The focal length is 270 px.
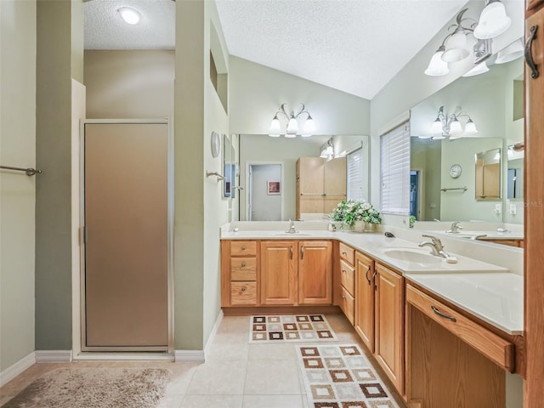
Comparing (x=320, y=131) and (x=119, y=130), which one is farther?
(x=320, y=131)

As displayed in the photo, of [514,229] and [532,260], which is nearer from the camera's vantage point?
[532,260]

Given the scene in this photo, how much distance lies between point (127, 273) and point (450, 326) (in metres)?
2.12

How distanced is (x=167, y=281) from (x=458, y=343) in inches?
75.0

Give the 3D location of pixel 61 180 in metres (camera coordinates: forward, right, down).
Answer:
(2.02, -1.57, -0.17)

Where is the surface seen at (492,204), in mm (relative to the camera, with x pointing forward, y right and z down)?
(1585, 1296, 2)

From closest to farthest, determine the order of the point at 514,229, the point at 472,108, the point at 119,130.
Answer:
1. the point at 514,229
2. the point at 472,108
3. the point at 119,130

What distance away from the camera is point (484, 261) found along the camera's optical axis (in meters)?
1.64

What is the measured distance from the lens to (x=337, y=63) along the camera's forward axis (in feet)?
9.50

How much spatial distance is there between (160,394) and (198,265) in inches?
31.9

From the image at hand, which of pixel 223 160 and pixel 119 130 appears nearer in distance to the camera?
pixel 119 130

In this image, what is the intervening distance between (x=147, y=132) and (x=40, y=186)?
2.86 feet

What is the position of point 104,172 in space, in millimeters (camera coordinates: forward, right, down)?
(2096, -1304, -248)

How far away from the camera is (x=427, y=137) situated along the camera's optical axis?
2201mm

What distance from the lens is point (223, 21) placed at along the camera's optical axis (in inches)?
107

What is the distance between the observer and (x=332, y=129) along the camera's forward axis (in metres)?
3.41

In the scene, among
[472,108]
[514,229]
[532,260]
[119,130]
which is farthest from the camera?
[119,130]

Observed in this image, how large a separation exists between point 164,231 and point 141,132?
0.79 meters

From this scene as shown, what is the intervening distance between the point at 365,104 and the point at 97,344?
372cm

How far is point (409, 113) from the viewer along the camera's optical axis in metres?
2.48

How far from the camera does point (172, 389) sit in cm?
171

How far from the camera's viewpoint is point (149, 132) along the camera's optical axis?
209 centimetres

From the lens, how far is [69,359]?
2002 millimetres
